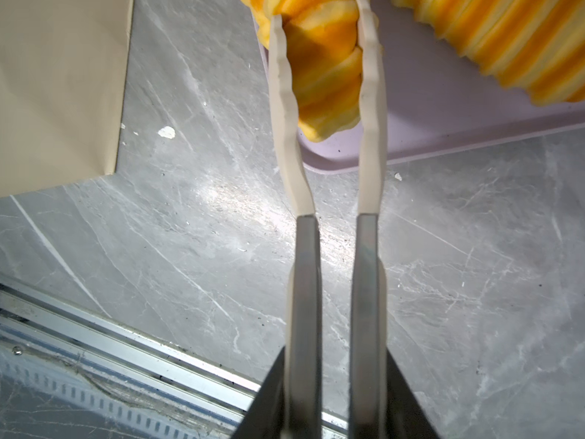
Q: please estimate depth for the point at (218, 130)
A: About 19.7 cm
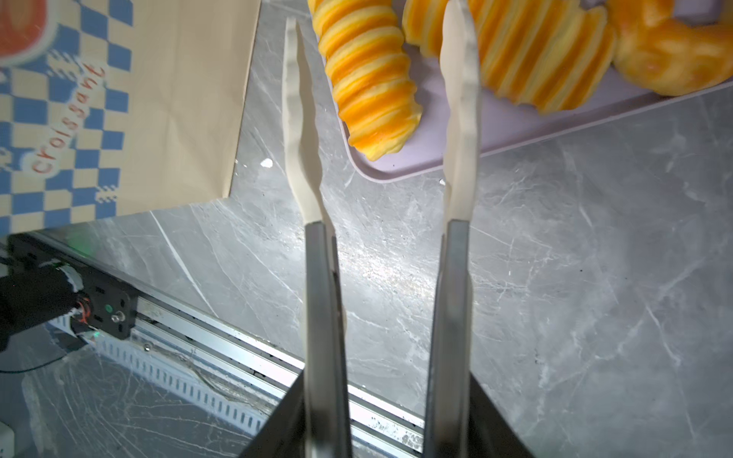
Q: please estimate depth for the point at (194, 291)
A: About 31.4 cm
